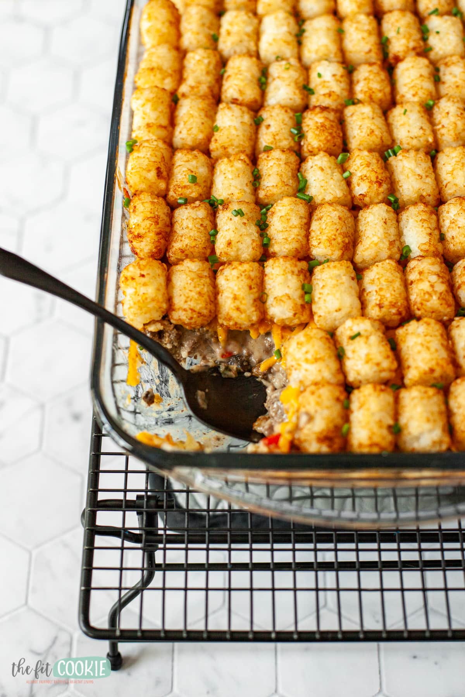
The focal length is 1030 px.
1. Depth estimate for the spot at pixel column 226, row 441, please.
47.3 centimetres.
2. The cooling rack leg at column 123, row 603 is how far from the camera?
48.8 centimetres.
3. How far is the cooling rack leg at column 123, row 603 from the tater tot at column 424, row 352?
18.5 centimetres.
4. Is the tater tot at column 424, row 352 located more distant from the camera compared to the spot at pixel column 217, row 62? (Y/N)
N.
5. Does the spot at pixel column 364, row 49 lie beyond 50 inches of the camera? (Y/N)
N.
